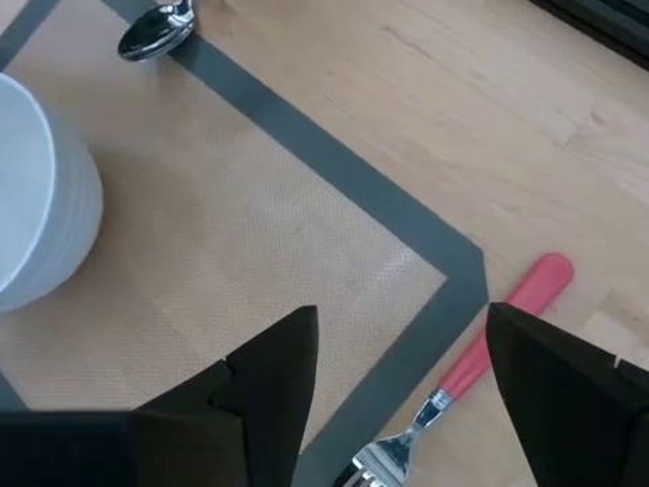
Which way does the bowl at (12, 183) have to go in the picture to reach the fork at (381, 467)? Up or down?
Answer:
down
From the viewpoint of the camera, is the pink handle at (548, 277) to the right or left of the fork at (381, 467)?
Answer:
right
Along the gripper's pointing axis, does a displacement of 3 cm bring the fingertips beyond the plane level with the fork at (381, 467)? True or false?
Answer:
false
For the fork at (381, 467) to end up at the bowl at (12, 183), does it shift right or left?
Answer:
left
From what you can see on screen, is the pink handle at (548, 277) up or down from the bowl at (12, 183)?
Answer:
down
